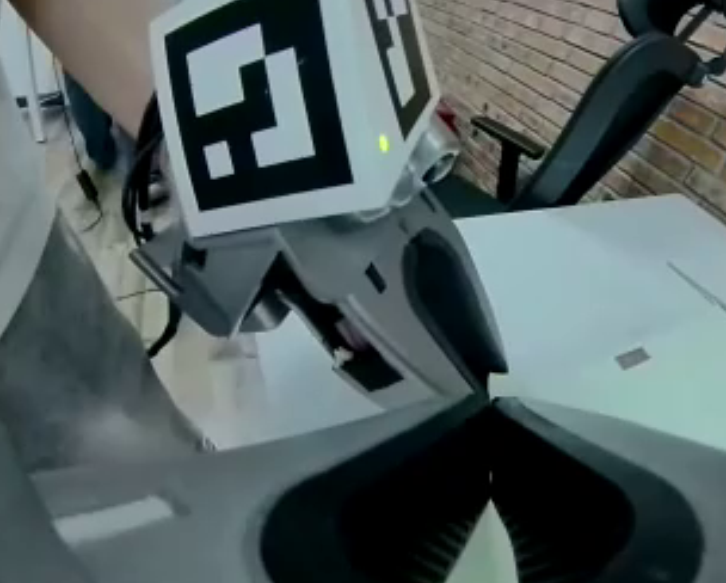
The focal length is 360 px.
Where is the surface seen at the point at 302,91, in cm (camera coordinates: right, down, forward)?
(-2.0, -5.5, 9.8)

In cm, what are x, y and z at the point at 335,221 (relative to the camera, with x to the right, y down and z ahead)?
(-1.0, -2.4, 12.9)

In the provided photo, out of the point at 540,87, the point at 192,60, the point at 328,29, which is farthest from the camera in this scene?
the point at 540,87

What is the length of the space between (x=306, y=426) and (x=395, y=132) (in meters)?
0.185

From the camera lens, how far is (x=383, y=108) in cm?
9.9

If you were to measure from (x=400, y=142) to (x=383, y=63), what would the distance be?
2.5cm

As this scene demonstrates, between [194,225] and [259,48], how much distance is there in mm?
63

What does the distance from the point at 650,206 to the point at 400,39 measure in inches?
23.83

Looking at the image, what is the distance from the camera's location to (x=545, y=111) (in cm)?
88.8

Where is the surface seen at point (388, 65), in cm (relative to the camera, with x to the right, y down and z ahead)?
(0.4, -7.0, 10.1)

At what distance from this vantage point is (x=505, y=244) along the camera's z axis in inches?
14.49

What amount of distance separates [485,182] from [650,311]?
1.071 meters

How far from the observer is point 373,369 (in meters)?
0.145

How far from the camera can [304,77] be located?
9.5cm

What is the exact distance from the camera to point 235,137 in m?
0.111

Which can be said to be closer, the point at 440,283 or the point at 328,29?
the point at 328,29

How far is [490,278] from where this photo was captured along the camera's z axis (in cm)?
33.0

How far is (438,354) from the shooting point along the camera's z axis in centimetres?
14.3

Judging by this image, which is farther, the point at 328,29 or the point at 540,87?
the point at 540,87

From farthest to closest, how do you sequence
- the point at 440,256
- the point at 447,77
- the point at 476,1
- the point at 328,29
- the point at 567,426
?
the point at 447,77
the point at 476,1
the point at 440,256
the point at 328,29
the point at 567,426

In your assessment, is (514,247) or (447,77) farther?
(447,77)

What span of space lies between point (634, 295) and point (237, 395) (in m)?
1.109

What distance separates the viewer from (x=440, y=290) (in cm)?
17.0
